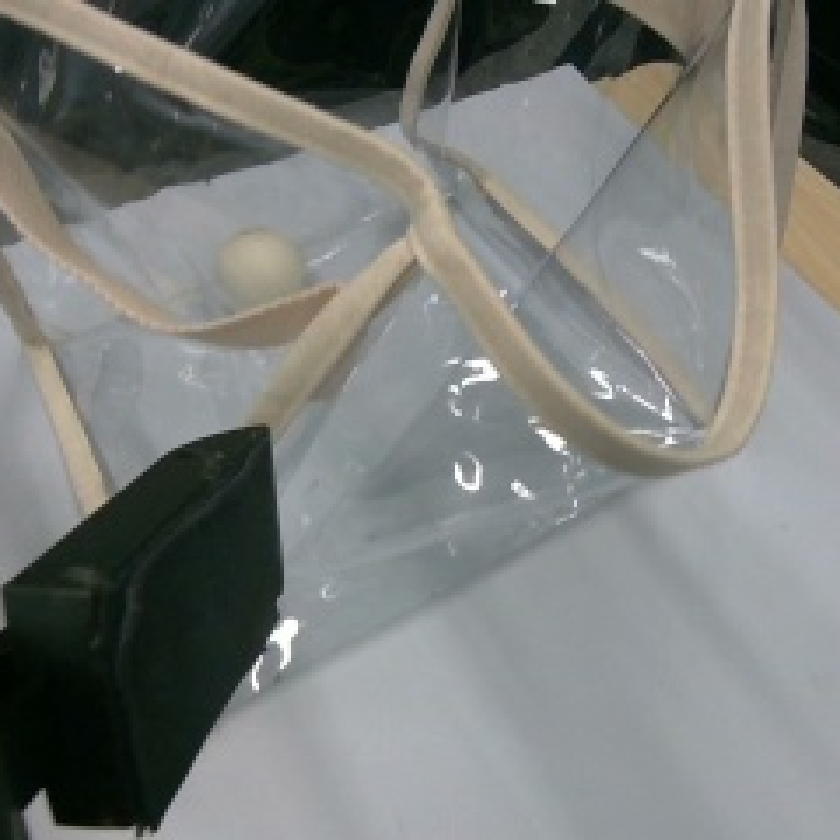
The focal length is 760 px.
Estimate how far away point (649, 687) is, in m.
0.281
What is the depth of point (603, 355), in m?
0.366
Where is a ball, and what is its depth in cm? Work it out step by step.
Pixel: (260, 264)
Edge pixels: (223, 278), (300, 252)
Apparent size = sqrt((300 - 223)^2 + (278 - 252)^2) = 81 px
Actual size: about 4.0 cm
Distance = focal length * actual size / apparent size = 760 * 4.0 / 81 = 37.5 cm
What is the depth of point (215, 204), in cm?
40.3
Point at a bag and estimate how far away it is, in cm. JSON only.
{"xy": [488, 299], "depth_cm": 15.0}
